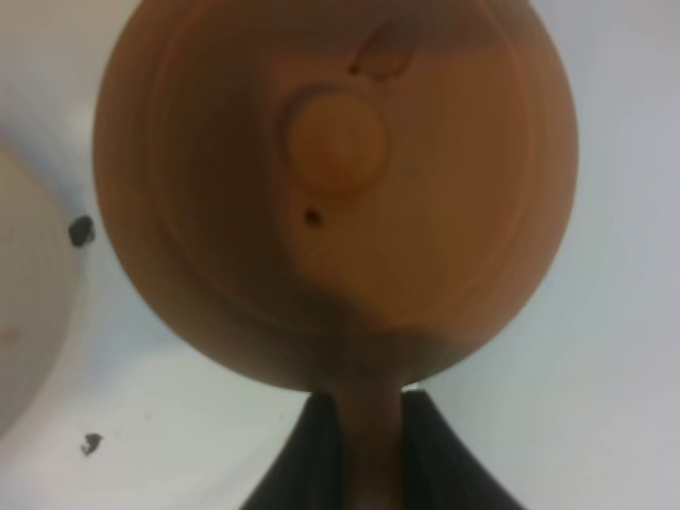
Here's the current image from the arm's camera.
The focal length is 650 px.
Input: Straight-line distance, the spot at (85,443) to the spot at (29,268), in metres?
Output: The distance is about 0.069 metres.
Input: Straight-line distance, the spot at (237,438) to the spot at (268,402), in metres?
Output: The distance is about 0.019 metres.
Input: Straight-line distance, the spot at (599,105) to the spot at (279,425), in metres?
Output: The distance is about 0.214 metres.
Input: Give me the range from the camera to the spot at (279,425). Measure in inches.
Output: About 11.4 inches from the camera.
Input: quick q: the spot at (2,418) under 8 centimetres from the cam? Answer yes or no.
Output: No
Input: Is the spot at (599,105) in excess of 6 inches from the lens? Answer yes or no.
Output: Yes
